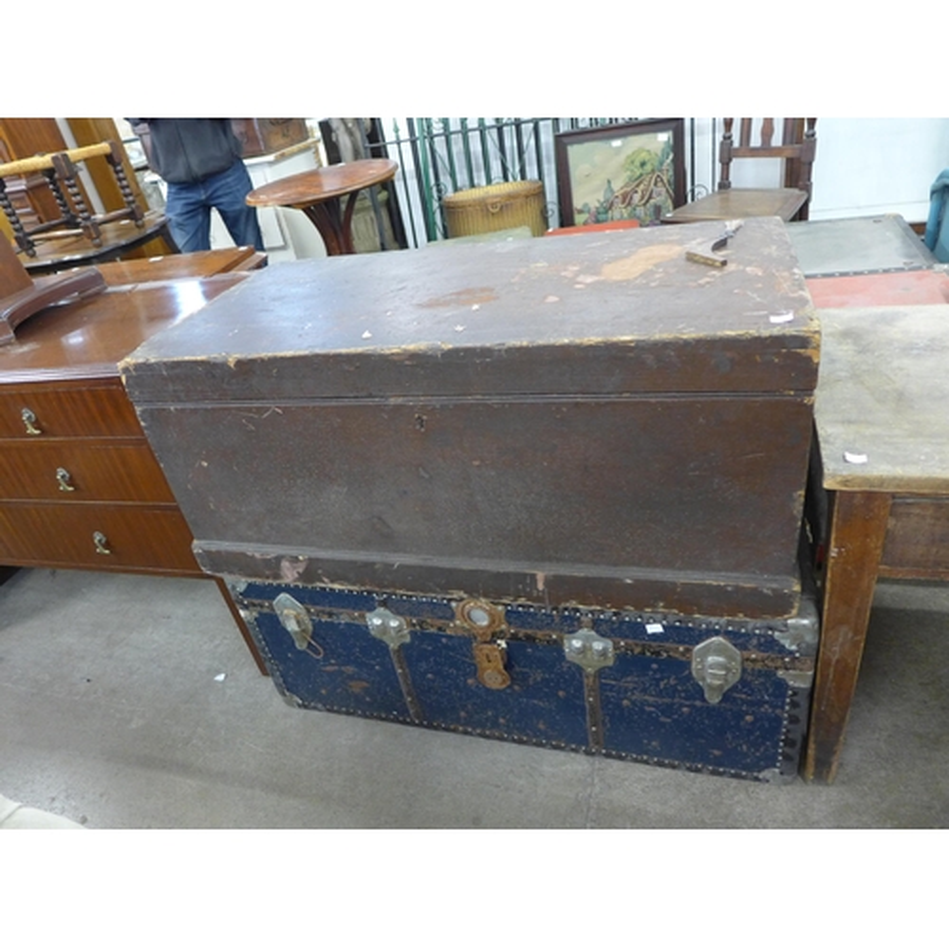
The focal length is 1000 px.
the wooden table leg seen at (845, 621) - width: 0.2 feet.
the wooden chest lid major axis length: 3.4 feet.
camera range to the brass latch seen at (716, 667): 5.3 feet.
